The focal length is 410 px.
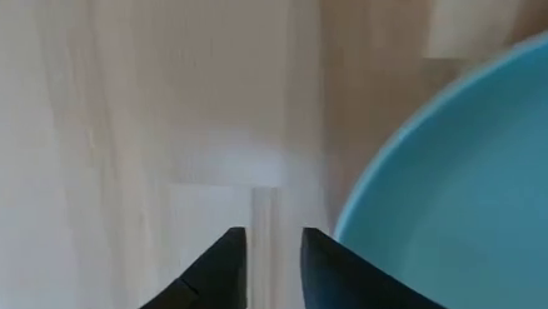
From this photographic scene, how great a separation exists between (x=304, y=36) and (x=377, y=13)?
2.4 centimetres

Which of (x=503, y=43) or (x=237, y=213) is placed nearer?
(x=503, y=43)

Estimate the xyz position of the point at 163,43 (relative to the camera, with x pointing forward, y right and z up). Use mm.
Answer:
(139, -38, 38)

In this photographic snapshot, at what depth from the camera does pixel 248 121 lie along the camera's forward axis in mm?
146

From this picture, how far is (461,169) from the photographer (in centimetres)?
14.0

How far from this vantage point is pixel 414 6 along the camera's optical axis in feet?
0.43

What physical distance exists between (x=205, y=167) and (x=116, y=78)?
4.6cm

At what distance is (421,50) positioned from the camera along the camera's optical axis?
0.14m

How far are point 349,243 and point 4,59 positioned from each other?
0.463 feet

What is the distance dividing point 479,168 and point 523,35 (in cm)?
4.3

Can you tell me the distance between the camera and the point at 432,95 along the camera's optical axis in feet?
0.46

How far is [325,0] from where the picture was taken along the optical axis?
13.2 centimetres

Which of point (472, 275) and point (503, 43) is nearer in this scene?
point (503, 43)

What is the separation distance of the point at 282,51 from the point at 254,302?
0.339 feet

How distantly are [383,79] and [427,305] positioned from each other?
0.09 metres

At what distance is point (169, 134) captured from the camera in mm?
149

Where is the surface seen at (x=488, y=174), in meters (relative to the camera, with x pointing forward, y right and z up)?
(0.144, 0.073, -0.007)

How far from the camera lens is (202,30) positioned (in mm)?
137

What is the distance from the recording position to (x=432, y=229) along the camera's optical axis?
0.482 feet

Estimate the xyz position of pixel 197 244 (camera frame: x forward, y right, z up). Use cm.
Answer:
(16.3, -3.2, -3.7)
